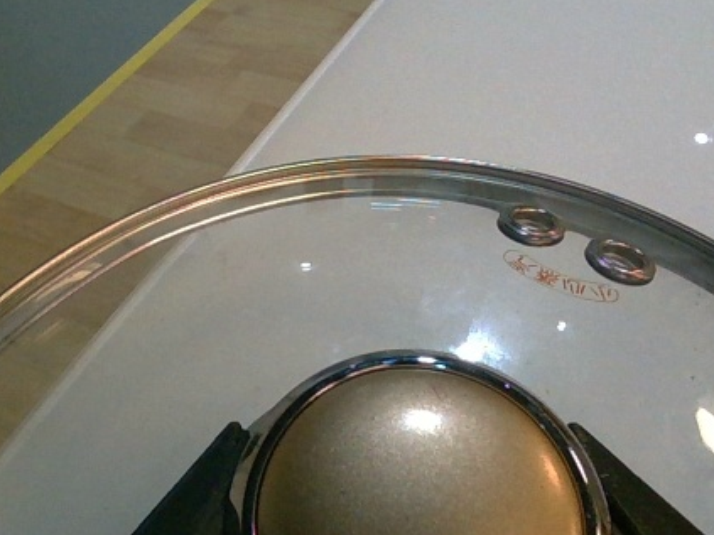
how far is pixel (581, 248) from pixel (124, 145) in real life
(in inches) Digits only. 63.1
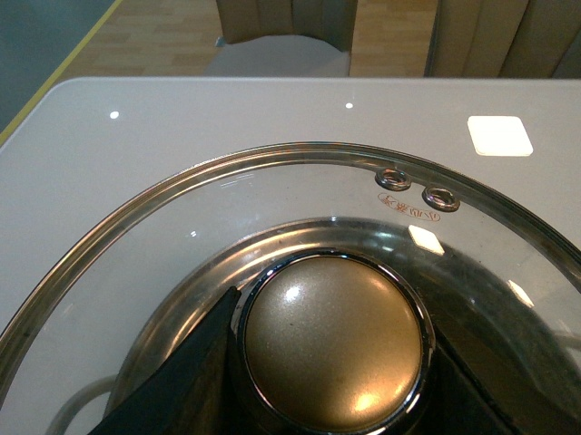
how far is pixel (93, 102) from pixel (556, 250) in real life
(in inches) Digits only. 25.8
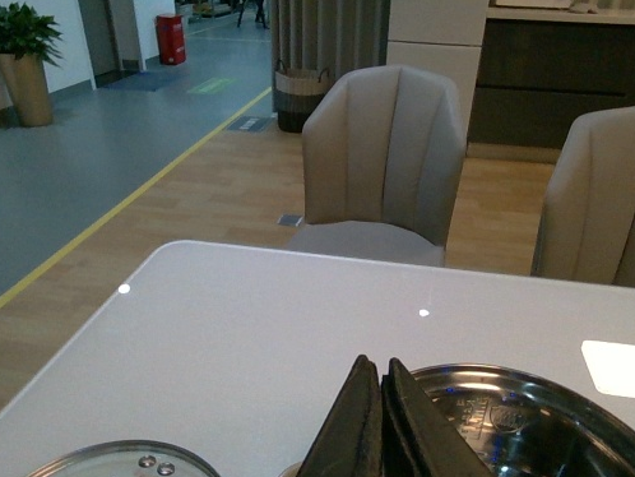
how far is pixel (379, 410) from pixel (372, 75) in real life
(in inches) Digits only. 58.1
